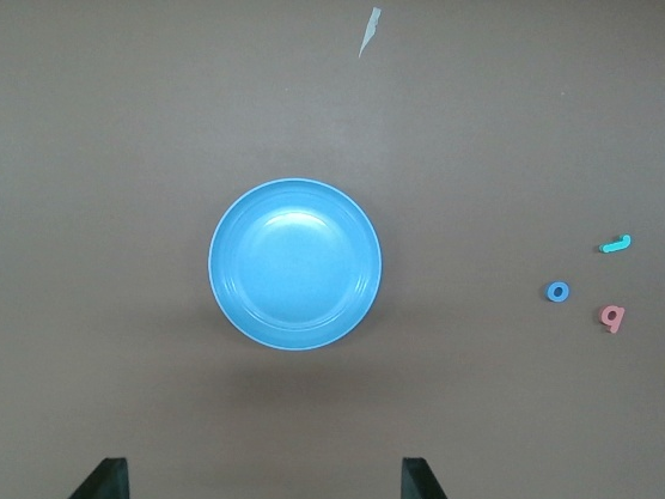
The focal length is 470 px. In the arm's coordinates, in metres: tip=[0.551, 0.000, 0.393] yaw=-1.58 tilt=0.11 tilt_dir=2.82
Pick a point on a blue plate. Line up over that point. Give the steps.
Blue plate: at (296, 260)
Going straight down, the gripper lands at: (298, 280)
Offset right in the picture ≈ -0.002 m
Offset up in the picture ≈ 0.024 m
Picture right, in the arm's axes = (cos(yaw), sin(yaw)) = (cos(-1.58), sin(-1.58)) = (-0.009, -1.000)
Picture up, in the arm's axes = (-sin(yaw), cos(yaw)) = (1.000, -0.009)
Move = offset right * picture right + offset up * picture up = -0.002 * (-0.009, -1.000) + 0.024 * (1.000, -0.009) = (0.024, 0.002) m
New position = tip + move = (0.551, 0.000) + (0.024, 0.002) = (0.575, 0.002) m
Length of the move = sqrt(0.024^2 + 0.002^2) = 0.024 m
Lined up before the move (within 0.02 m)? 0.024 >= 0.02, so no
